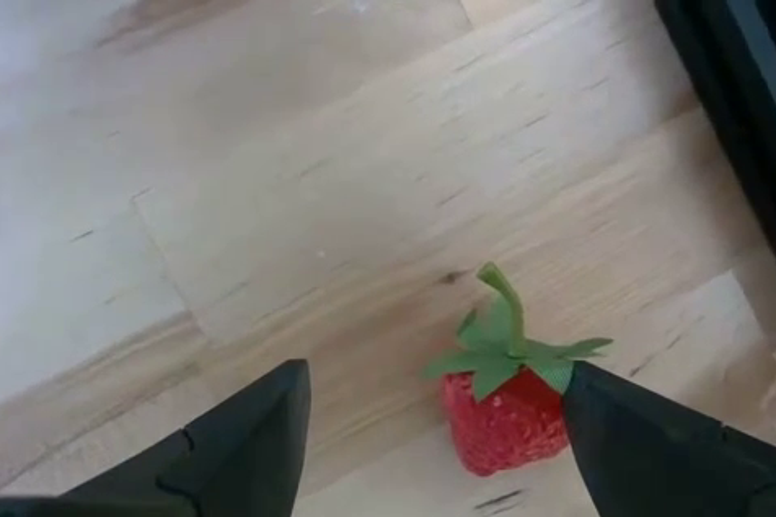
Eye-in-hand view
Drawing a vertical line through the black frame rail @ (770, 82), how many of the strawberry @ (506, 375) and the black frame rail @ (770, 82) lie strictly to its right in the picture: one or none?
none
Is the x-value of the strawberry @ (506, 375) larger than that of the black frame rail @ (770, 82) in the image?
no
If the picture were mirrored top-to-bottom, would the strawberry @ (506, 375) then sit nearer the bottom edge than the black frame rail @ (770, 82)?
no
